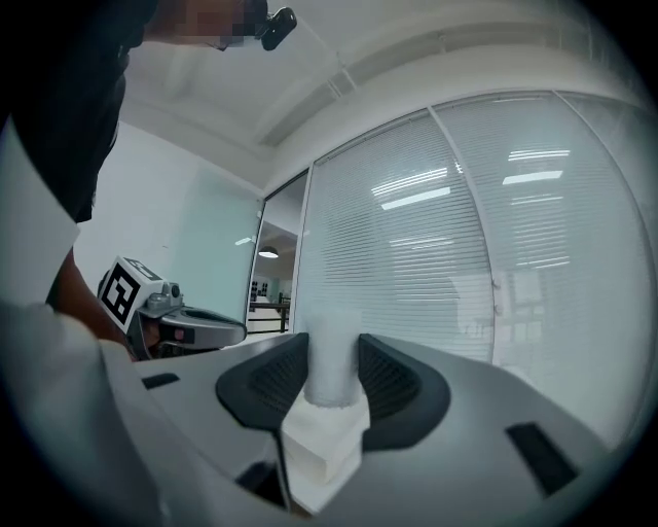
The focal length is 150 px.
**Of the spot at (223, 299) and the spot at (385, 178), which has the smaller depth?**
the spot at (385, 178)

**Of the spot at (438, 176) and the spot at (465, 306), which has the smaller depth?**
the spot at (465, 306)

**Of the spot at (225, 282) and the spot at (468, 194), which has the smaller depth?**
the spot at (468, 194)

